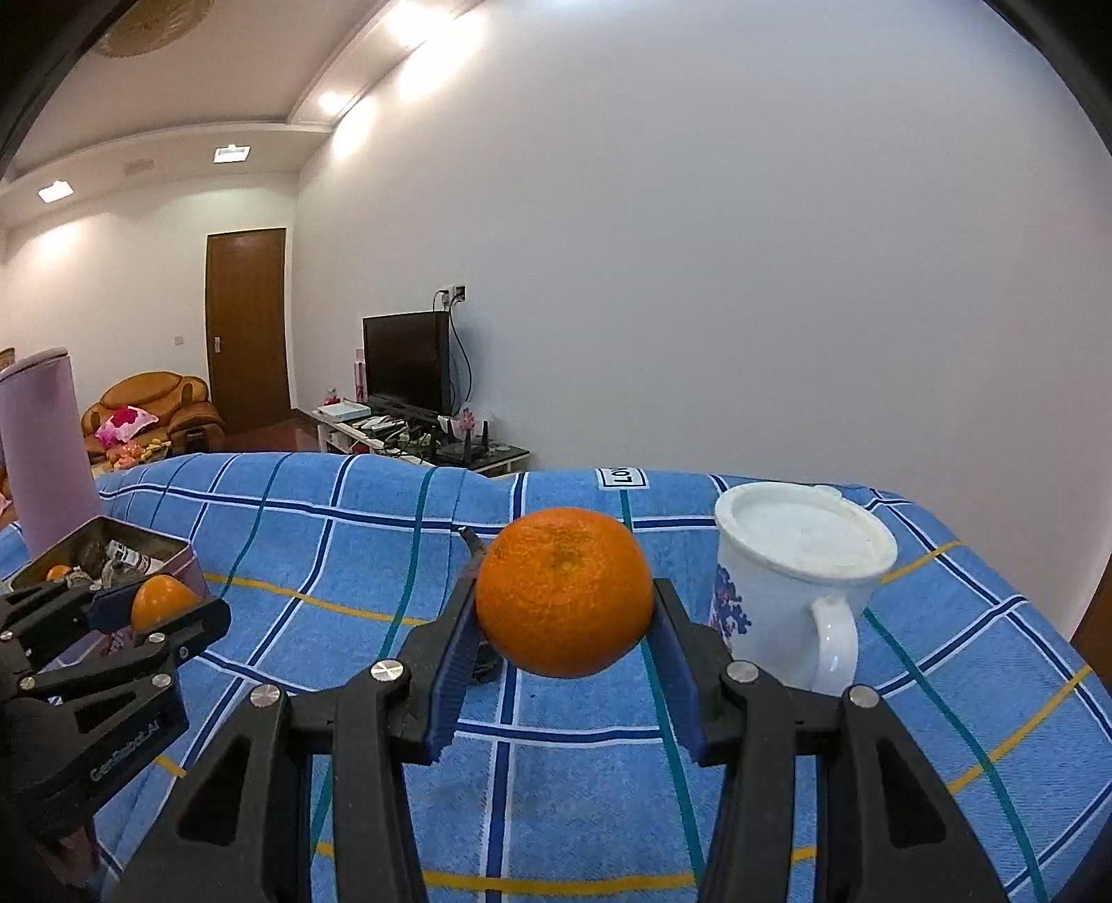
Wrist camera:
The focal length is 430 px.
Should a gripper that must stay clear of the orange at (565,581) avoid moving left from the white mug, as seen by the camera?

yes

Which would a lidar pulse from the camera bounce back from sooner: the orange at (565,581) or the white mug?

the orange

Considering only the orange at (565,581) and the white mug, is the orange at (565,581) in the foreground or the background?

the foreground

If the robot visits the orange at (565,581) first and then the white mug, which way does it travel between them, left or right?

right

